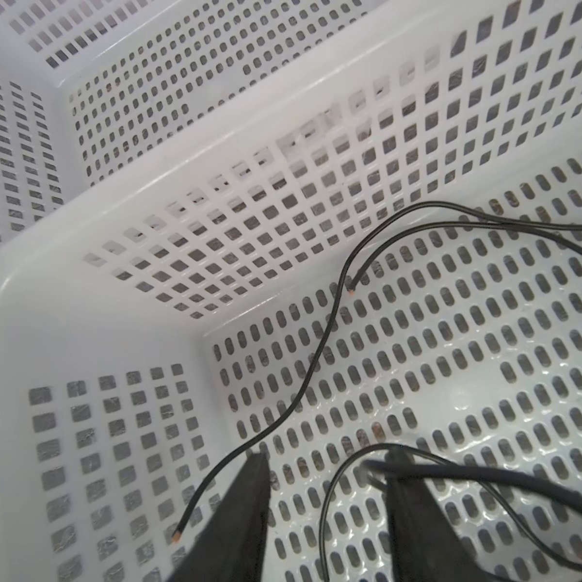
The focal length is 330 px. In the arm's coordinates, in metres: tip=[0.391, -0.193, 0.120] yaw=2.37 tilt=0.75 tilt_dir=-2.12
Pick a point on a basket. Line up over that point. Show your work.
Basket: at (144, 316)
Where the gripper would land: (352, 427)
Offset right in the picture ≈ -0.107 m
Offset up in the picture ≈ 0.057 m
Picture right, in the arm's axes = (cos(yaw), sin(yaw)) = (cos(2.37), sin(2.37)) = (-0.717, 0.697)
Picture up, in the arm's axes = (-sin(yaw), cos(yaw)) = (-0.697, -0.717)
Move = offset right × picture right + offset up × picture up = -0.107 × (-0.717, 0.697) + 0.057 × (-0.697, -0.717) = (0.037, -0.115) m
New position = tip + move = (0.391, -0.193) + (0.037, -0.115) = (0.428, -0.308) m
Distance to move = √(0.037² + (-0.115)²) = 0.121 m
Lined up before the move (within 0.02 m)? 0.121 ≥ 0.02, so no
